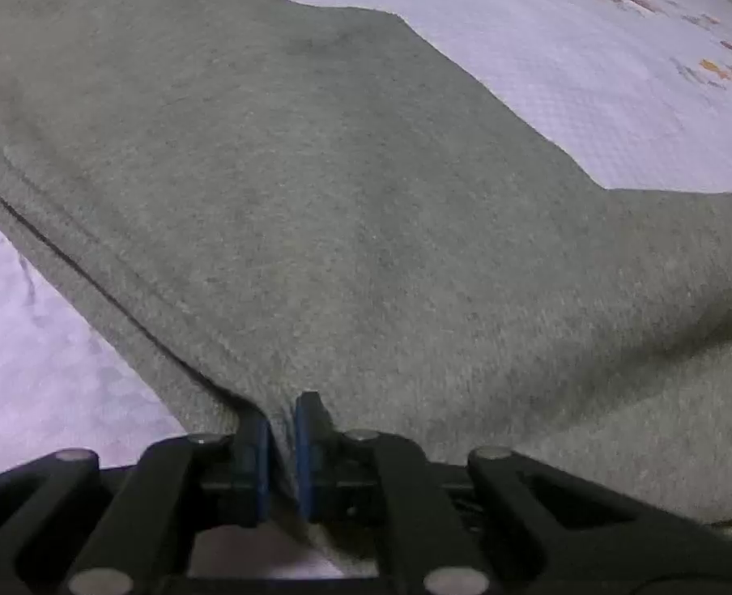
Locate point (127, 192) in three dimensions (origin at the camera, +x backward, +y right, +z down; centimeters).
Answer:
(-18.1, -7.6, -3.4)

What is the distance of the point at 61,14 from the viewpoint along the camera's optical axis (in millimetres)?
248

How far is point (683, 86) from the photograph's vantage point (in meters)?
0.432

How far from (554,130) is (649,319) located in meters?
0.184

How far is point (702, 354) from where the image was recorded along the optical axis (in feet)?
0.564

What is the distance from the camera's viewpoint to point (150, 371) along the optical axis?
145mm

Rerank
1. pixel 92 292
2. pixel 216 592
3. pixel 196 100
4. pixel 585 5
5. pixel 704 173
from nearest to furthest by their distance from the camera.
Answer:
pixel 216 592 → pixel 92 292 → pixel 196 100 → pixel 704 173 → pixel 585 5

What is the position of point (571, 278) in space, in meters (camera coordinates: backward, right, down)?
(-0.179, 0.064, -0.005)

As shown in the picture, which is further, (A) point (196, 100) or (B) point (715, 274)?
(A) point (196, 100)

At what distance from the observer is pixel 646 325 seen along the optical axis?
0.531 feet

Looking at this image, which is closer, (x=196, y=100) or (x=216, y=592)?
(x=216, y=592)

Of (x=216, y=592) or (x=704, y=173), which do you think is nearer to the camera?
(x=216, y=592)

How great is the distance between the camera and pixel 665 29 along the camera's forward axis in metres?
0.560

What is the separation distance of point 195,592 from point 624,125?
36.8 cm

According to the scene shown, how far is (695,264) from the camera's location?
175 mm

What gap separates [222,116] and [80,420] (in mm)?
128

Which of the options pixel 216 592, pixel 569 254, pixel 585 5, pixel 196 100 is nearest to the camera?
pixel 216 592

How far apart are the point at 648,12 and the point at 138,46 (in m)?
0.602

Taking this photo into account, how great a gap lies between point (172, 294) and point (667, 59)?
0.510 metres

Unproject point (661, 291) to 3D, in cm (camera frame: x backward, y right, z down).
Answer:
(-16.6, 8.9, -0.1)

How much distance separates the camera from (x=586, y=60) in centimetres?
41.1

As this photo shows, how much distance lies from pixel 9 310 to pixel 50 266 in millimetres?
18

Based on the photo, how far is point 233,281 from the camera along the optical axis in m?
0.164
